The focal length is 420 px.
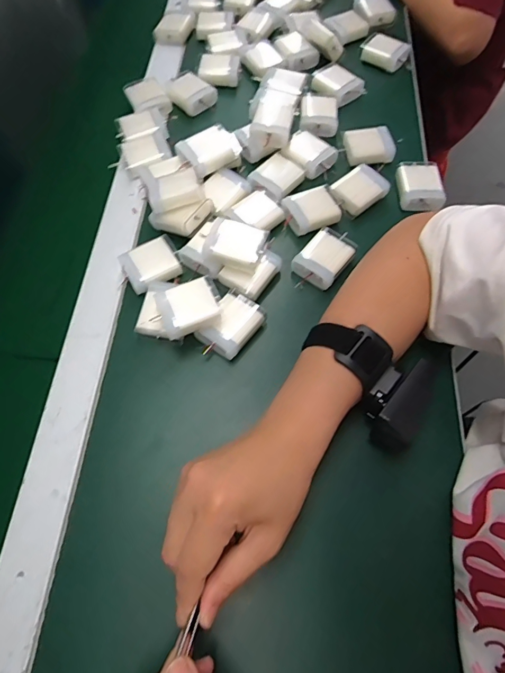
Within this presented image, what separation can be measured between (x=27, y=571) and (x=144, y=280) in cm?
23.8

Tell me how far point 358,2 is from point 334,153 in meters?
0.30

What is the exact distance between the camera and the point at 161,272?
0.38m

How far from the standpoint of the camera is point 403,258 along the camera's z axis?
0.32m

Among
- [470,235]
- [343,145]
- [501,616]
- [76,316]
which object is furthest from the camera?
[343,145]

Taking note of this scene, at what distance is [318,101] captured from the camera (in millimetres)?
483

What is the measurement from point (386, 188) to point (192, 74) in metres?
0.28

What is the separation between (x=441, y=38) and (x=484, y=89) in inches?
9.44

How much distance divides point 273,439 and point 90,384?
0.17 meters

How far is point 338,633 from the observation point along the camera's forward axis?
0.30m

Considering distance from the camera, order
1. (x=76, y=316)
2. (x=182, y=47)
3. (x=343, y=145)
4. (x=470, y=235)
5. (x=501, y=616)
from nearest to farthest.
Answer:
1. (x=501, y=616)
2. (x=470, y=235)
3. (x=76, y=316)
4. (x=343, y=145)
5. (x=182, y=47)

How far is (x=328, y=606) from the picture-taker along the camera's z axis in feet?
1.01

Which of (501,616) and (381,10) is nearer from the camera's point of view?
(501,616)

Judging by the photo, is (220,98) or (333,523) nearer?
(333,523)

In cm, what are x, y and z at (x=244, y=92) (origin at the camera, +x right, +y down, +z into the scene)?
(-1.0, -30.3, 52.1)

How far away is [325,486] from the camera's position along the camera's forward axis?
33.9cm

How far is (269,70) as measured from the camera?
506 mm

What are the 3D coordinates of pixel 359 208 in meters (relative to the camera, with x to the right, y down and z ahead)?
(0.107, -0.128, 0.421)

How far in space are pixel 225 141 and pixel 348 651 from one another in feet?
1.47

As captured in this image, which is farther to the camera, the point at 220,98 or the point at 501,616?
the point at 220,98

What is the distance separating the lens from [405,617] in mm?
300

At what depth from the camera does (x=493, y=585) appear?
247 mm

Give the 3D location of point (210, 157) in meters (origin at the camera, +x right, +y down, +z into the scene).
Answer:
(-0.042, -0.182, 0.427)
